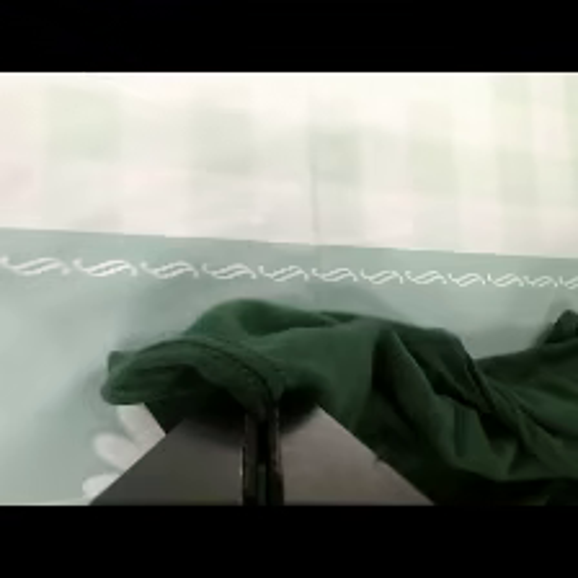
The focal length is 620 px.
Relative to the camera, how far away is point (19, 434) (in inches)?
11.41

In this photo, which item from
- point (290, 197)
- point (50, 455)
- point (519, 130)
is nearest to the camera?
point (50, 455)

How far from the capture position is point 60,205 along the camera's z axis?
12.39 inches

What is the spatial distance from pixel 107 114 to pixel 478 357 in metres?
0.278

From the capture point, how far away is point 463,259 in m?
0.422

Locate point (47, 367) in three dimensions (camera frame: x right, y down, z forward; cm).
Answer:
(-10.7, 3.3, 29.9)

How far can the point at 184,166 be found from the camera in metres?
0.346

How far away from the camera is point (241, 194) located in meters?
0.359

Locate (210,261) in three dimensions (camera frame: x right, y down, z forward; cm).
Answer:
(-3.3, -2.1, 34.4)

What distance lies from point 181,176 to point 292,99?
0.303 feet

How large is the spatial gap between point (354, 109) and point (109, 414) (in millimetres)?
244

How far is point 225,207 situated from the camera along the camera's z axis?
0.353m

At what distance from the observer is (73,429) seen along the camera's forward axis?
0.984 ft

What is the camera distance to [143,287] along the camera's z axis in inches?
12.83

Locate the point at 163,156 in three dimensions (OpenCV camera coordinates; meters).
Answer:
(-0.058, -0.079, 0.342)

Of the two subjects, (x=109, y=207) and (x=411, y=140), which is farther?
(x=411, y=140)

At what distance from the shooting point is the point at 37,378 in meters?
0.296

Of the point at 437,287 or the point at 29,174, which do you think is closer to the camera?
the point at 29,174

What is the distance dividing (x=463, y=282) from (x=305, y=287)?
0.121m

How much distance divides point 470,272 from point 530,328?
6.4 centimetres

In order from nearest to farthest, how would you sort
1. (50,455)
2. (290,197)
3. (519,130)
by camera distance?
(50,455) < (290,197) < (519,130)

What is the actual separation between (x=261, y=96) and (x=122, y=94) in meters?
0.085

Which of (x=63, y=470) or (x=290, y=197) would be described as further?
(x=290, y=197)
